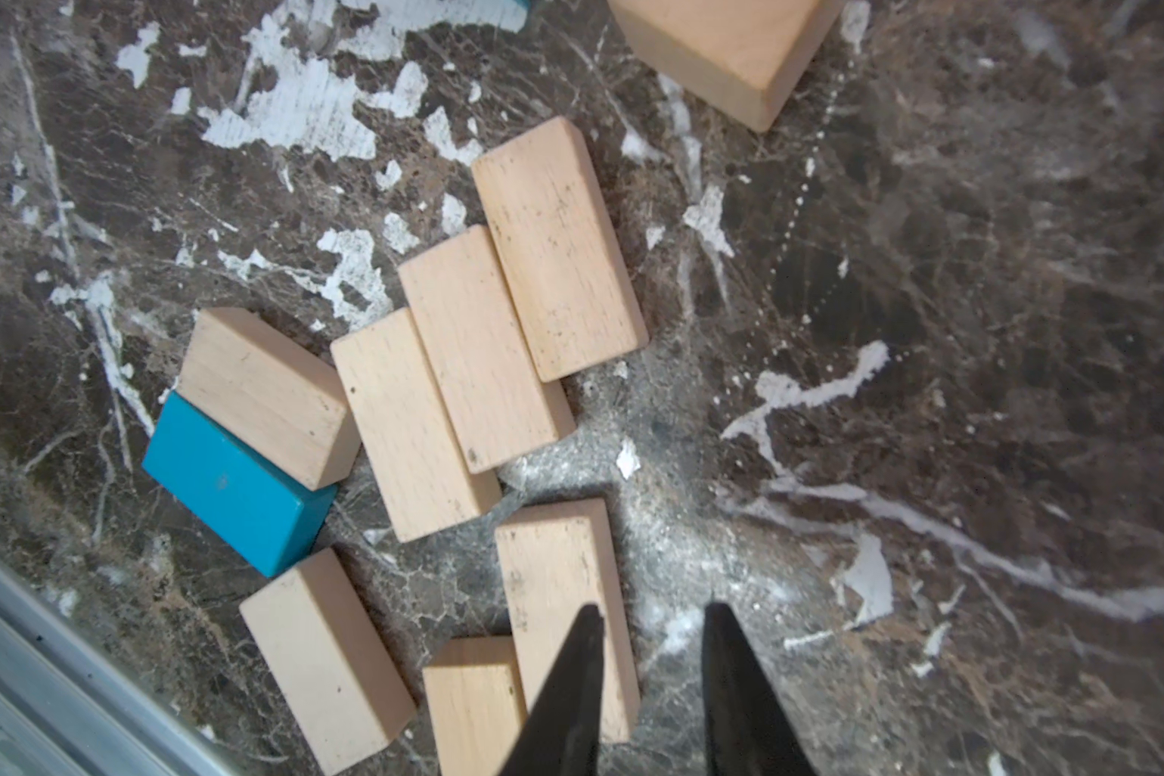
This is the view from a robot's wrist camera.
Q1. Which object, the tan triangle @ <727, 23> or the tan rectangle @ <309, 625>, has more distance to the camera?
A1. tan rectangle

